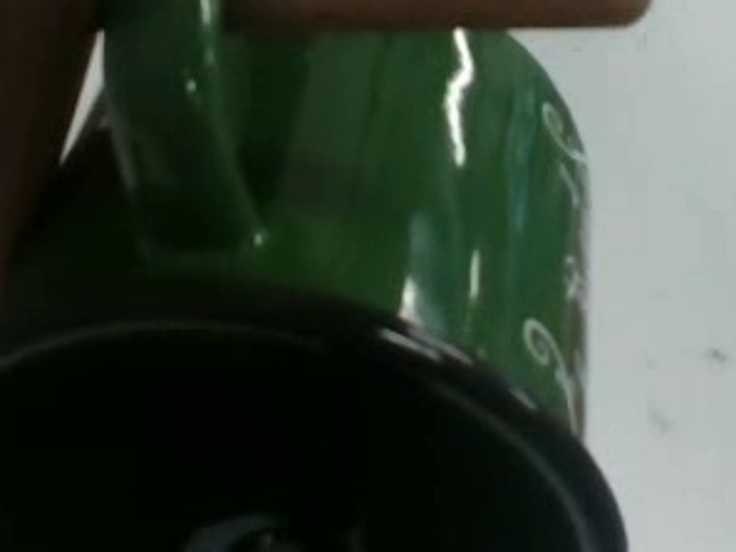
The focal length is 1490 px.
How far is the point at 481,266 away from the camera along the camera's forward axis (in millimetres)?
176

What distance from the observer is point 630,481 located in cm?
50.4

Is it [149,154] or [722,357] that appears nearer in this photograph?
[149,154]

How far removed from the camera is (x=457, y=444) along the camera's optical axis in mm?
170

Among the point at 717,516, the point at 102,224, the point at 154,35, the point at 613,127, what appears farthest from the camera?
the point at 613,127

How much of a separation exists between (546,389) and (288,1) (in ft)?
0.17

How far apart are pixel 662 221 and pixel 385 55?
39.7 cm

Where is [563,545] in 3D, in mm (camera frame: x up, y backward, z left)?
(-32, -181, -23)

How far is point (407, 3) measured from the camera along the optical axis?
15.9cm

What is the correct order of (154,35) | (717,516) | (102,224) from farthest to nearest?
(717,516)
(102,224)
(154,35)

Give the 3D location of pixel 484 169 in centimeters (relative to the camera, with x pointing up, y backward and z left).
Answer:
(1.3, -18.6, -1.4)

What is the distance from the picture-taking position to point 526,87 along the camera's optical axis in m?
0.20

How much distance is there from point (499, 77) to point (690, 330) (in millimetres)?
365

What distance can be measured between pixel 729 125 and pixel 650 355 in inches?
5.00

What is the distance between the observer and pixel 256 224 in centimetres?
16.7

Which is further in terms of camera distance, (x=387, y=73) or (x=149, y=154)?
(x=387, y=73)

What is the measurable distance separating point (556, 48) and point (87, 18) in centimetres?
44.7

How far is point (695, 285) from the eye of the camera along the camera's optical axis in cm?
55.7

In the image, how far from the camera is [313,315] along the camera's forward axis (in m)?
0.16

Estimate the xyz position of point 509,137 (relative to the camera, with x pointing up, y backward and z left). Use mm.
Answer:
(18, -193, -18)

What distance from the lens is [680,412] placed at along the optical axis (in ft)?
1.73

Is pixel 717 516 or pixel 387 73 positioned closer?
pixel 387 73

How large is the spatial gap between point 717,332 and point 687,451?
0.05m
